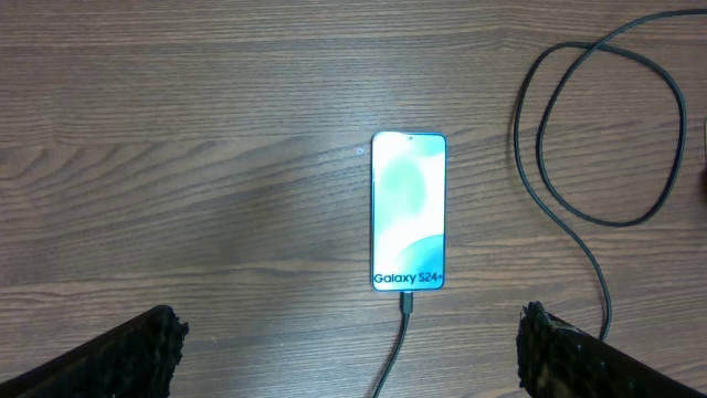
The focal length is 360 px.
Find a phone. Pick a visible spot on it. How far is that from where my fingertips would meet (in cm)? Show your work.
Where the fingertips would meet: pixel (350, 326), depth ~ 9.5 cm
Phone: pixel (409, 158), depth ~ 35.6 cm
Forward = object depth - fingertip depth = 35.6 - 9.5 = 26.1 cm
Right of the fingertips ~ 5.5 cm
Down from the fingertips ~ -7.4 cm
Distance = sqrt(forward**2 + right**2 + down**2) = sqrt(26.1**2 + 5.5**2 + (-7.4)**2) = 27.7 cm
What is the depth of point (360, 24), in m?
0.352
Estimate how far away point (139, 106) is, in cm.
33.0
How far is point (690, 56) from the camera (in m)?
0.401
